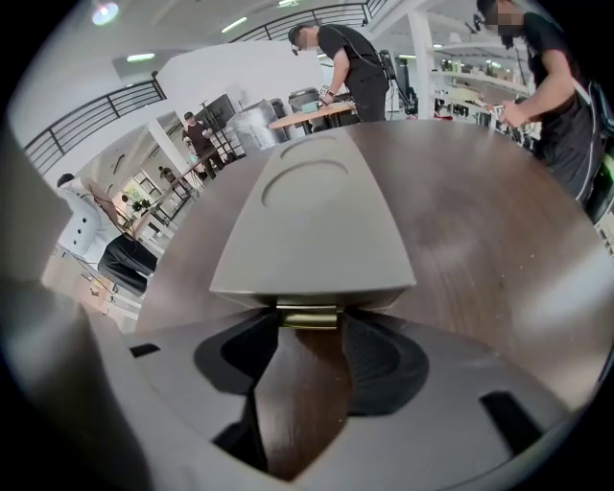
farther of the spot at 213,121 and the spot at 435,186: The spot at 213,121
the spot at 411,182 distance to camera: 7.4 inches
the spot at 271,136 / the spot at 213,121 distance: 87.6 inches
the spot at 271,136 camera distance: 77.5 inches
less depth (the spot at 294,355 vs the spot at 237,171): The spot at 294,355
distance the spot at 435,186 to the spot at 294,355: 11.1 inches
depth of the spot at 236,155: 133.6 inches
